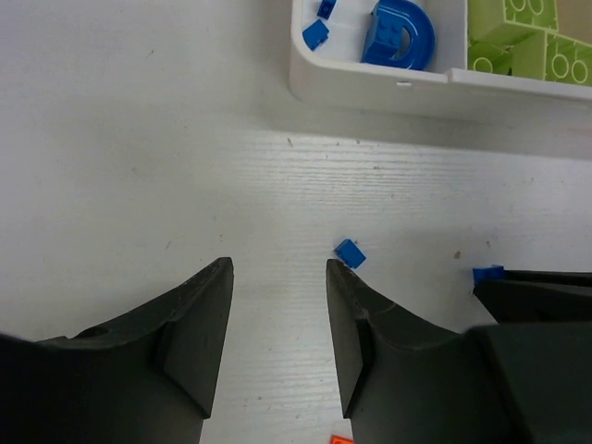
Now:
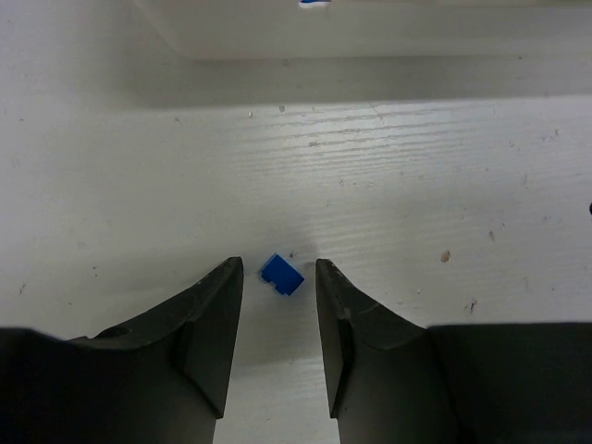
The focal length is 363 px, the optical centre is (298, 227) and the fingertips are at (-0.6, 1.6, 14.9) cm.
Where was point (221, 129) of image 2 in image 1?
[317, 150]
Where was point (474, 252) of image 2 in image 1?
[475, 254]
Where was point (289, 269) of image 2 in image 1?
[355, 249]
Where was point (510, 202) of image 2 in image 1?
[500, 222]
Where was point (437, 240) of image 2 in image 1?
[451, 243]
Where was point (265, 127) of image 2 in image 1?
[346, 152]
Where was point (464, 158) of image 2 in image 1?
[472, 189]
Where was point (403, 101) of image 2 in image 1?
[435, 147]
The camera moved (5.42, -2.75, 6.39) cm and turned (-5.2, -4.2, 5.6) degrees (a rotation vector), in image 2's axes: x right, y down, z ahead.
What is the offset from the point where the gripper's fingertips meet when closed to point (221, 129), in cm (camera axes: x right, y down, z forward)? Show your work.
In image 1: (317, 150)
Lens distortion: small
Corrected for the turn = (317, 150) rotated by (5.2, 4.2, -5.6) degrees = (335, 111)
Parallax in x = 335 − 221 = 114 px
Pixels from centre = 335 − 298 = 37 px
Depth = (focal length × move right − pixels from centre × move ahead) ÷ parallax = (363 × 5.42 − 37 × 6.39) ÷ 114 = (1967.46 − 236.43) ÷ 114 = 1731.03 ÷ 114 = 15.2 cm
Right of the camera = (x − centre x) × depth ÷ focal length = (221 − 298) × 15.2 ÷ 363 = -3.2 cm
Down from the camera = (y − centre y) × depth ÷ focal length = (129 − 227) × 15.2 ÷ 363 = -4.1 cm
Offset = (right, down, depth) − fingertips = (-3.2, -4.1, 15.2) − (-0.6, 1.6, 14.9) = (-2.6, -5.7, 0.3) cm
Between the fingers? no
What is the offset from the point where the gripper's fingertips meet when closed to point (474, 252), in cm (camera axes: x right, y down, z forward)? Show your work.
In image 1: (475, 254)
Lens distortion: small
Corrected for the turn = (475, 254) rotated by (5.2, 4.2, -5.6) degrees = (509, 202)
Parallax in y = 202 − 252 = -50 px
Pixels from centre = 202 − 227 = -25 px
Depth = (focal length × move down − pixels from centre × move ahead) ÷ parallax = (363 × (-2.75) − (-25) × 6.39) ÷ (-50) = (-998.25 − (-159.75)) ÷ (-50) = -838.5 ÷ (-50) = 16.8 cm
Right of the camera = (x − centre x) × depth ÷ focal length = (474 − 298) × 16.8 ÷ 363 = 8.1 cm
Down from the camera = (y − centre y) × depth ÷ focal length = (252 − 227) × 16.8 ÷ 363 = 1.2 cm
Offset = (right, down, depth) − fingertips = (8.1, 1.2, 16.8) − (-0.6, 1.6, 14.9) = (8.7, -0.4, 1.9) cm
Between the fingers? no
